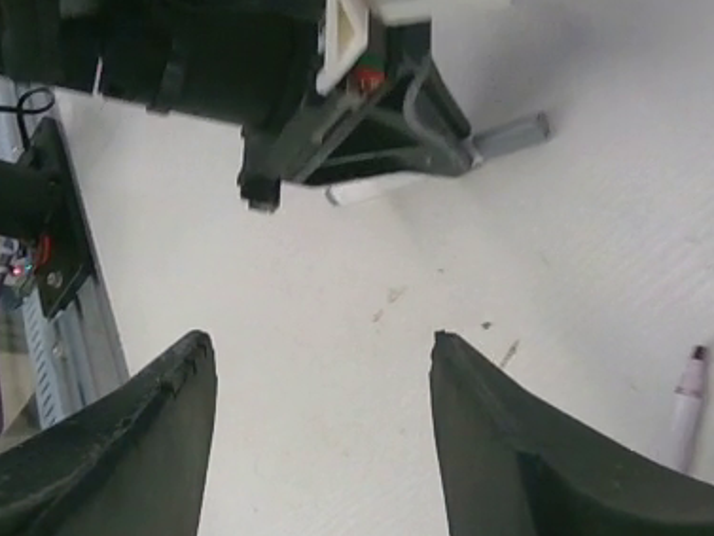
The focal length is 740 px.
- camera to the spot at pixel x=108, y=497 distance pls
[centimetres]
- 8 cm
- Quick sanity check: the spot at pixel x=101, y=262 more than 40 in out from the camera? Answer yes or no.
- no
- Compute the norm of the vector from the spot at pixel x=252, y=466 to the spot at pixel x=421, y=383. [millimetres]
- 118 mm
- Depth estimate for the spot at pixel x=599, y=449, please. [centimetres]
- 9 cm
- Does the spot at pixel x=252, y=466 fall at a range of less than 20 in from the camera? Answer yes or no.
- yes
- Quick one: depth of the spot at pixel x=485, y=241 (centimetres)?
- 32 cm
